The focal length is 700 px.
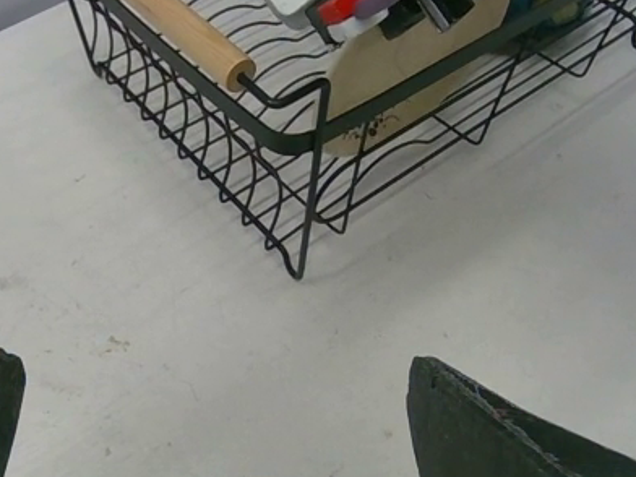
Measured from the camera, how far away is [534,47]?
628 mm

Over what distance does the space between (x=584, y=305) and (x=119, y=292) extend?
0.318 metres

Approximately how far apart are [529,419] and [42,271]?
44.2 centimetres

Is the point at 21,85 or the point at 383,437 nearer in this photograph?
the point at 383,437

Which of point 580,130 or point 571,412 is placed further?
point 580,130

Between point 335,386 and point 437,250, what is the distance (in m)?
0.130

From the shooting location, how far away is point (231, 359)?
0.455m

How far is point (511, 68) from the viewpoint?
590 mm

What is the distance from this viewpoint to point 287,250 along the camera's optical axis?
50.6cm

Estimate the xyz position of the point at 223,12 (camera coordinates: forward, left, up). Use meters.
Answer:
(0.641, 0.088, 0.203)

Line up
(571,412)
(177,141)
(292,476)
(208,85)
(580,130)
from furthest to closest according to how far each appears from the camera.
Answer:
(580,130), (177,141), (571,412), (292,476), (208,85)

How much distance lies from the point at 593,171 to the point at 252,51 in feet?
0.959

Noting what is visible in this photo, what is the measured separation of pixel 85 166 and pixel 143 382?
19.5 centimetres

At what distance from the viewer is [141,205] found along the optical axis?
0.523m

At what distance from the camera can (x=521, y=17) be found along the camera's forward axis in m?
0.428

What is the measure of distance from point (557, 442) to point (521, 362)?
385 millimetres

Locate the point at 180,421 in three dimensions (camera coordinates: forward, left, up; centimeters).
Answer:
(42.7, 8.7, -11.4)

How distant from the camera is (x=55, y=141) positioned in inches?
21.91

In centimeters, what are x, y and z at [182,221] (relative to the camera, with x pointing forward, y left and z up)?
(51.7, 10.2, 1.2)

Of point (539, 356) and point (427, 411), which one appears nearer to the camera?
point (427, 411)

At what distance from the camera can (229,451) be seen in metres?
0.418

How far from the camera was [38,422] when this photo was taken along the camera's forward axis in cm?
41.9

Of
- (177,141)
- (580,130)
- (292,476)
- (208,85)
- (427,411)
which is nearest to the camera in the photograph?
(427,411)
